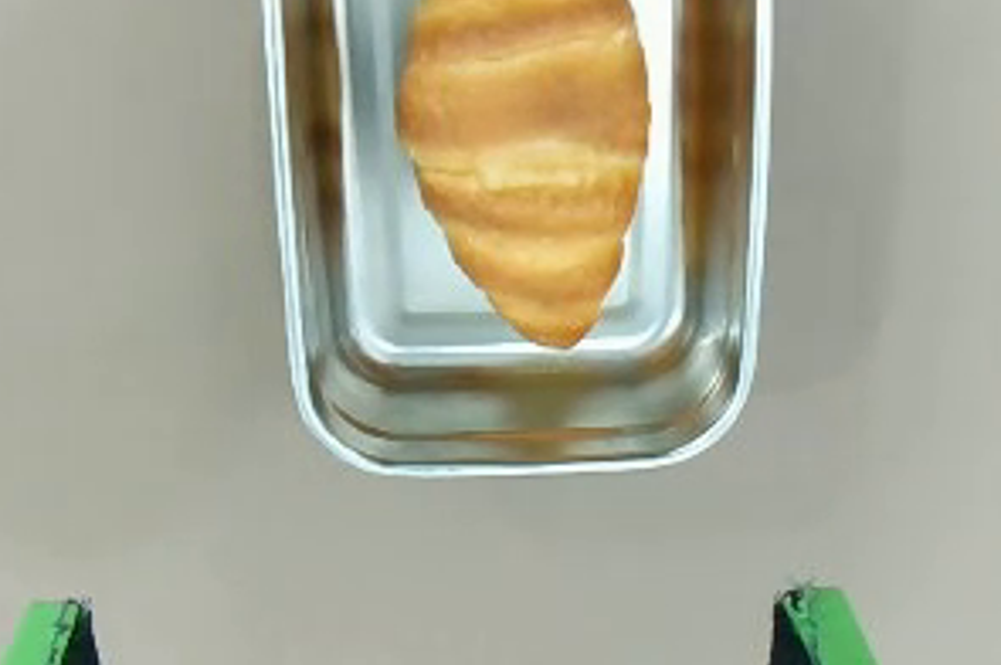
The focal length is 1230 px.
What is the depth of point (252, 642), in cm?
43.2
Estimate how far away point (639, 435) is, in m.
0.349
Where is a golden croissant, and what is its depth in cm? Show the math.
Location: (524, 93)
Endpoints: (409, 61), (645, 108)
Size in the image = √((645 - 409)² + (108 - 61)²) = 241 px
True size ≈ 6.4 cm
Distance from the camera = focal length · true size / size in the image = 1230 · 6.4 / 241 = 32.7 cm
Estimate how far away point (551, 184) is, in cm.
32.0
